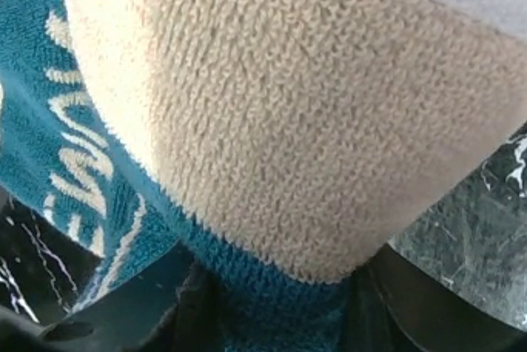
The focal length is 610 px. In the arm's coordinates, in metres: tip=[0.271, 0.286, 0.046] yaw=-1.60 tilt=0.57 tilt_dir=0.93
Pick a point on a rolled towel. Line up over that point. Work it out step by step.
Rolled towel: pixel (253, 71)
Going straight down, the gripper lands at: (342, 145)
Gap right in the image: about 0.015 m, after correcting for the viewing angle (in raw pixels, the point is left of the landing spot)
Gap up in the image: about 0.058 m
Image right, in the arm's axes = (cos(yaw), sin(yaw)) = (cos(-1.60), sin(-1.60)) = (-0.029, -1.000)
Image up, in the arm's axes = (-sin(yaw), cos(yaw)) = (1.000, -0.029)
Move = gap right * image right + gap up * image up = 0.015 * (-0.029, -1.000) + 0.058 * (1.000, -0.029) = (0.058, -0.017) m
Goal = tip + move = (0.271, 0.286) + (0.058, -0.017) = (0.329, 0.269) m
Distance to move = sqrt(0.058^2 + (-0.017)^2) = 0.060 m
Lined up before the move (within 0.02 m)? 0.060 >= 0.02, so no
